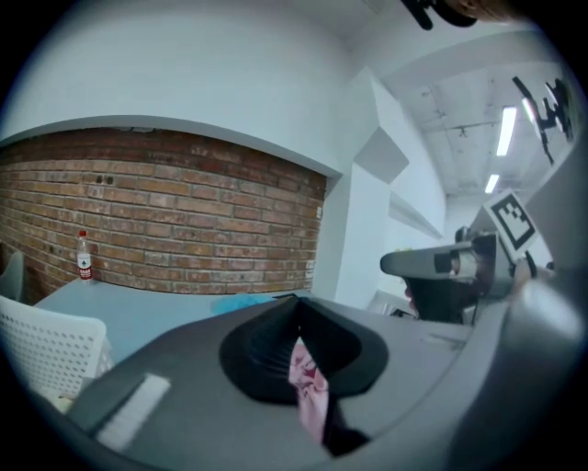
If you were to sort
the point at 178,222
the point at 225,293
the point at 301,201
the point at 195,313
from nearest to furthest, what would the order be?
the point at 195,313 → the point at 178,222 → the point at 225,293 → the point at 301,201

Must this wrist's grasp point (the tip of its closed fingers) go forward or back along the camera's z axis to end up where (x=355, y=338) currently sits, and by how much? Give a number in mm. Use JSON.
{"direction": "back", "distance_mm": 55}

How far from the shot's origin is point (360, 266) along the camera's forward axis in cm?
71.4

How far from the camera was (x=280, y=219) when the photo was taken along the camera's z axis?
2.228ft

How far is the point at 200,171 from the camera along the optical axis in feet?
1.590

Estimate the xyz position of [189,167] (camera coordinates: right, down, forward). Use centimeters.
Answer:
(-43.1, -25.7, 46.0)

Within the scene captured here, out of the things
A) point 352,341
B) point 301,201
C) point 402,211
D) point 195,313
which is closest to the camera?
point 352,341

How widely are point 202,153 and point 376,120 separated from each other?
0.795 m

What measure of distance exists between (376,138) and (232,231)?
31.34 inches

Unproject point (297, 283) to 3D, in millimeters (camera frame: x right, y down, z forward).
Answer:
(13, 302, 756)

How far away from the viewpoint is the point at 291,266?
731 mm

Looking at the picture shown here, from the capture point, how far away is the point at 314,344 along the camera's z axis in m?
0.087

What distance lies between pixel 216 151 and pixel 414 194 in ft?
5.828

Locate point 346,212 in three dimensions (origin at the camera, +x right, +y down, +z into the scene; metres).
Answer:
(0.251, -0.085, 0.645)

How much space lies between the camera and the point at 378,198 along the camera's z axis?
2.500 feet

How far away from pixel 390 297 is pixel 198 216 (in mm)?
1159

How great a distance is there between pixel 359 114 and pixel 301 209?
2.014ft

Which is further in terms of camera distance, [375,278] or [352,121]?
[375,278]

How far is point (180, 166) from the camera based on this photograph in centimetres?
44.1

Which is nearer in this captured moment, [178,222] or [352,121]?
[178,222]

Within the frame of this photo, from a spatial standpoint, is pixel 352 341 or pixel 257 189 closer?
pixel 352 341

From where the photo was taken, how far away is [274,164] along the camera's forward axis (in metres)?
0.636

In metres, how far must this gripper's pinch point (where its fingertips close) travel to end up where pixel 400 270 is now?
0.108

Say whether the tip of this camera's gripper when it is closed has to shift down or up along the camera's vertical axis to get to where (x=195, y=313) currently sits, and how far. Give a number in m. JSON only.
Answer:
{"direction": "down", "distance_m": 0.246}

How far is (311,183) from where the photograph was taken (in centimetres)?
75.1

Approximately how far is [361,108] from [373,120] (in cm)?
14.0

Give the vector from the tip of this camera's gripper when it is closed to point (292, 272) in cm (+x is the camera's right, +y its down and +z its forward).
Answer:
(-2.1, 17.7, 62.6)
